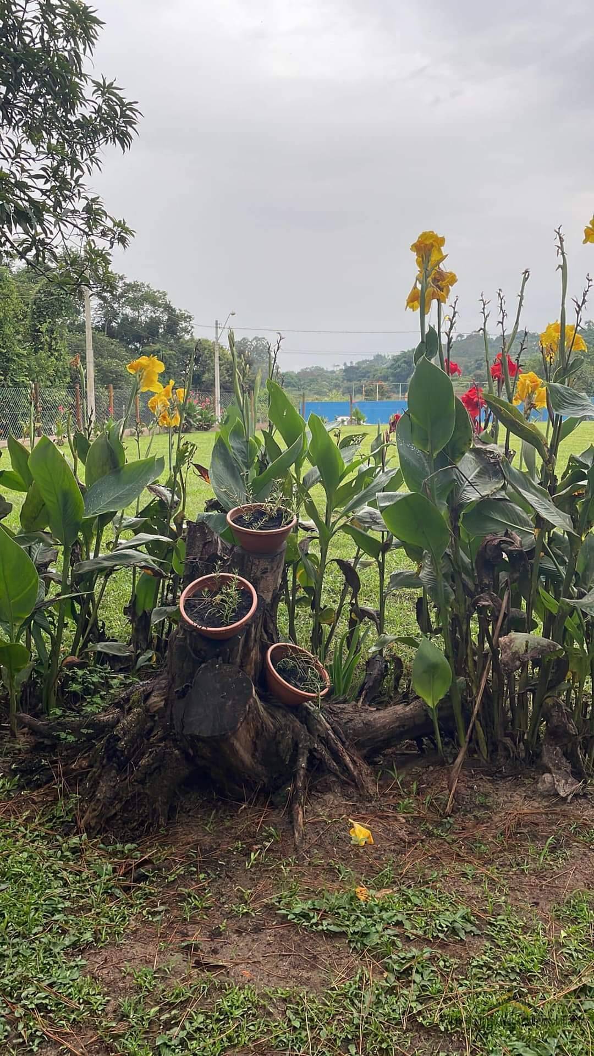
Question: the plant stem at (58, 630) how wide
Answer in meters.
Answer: 0.022 meters

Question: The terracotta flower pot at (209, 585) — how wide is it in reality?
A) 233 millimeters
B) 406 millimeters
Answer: A)

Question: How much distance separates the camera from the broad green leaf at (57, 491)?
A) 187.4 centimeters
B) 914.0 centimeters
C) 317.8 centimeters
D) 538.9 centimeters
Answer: C)

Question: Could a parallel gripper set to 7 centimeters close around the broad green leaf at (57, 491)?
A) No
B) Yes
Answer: A)

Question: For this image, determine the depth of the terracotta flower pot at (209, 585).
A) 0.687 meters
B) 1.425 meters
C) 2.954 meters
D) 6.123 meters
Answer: C)

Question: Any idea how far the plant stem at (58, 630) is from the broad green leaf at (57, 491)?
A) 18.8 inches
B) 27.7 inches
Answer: A)

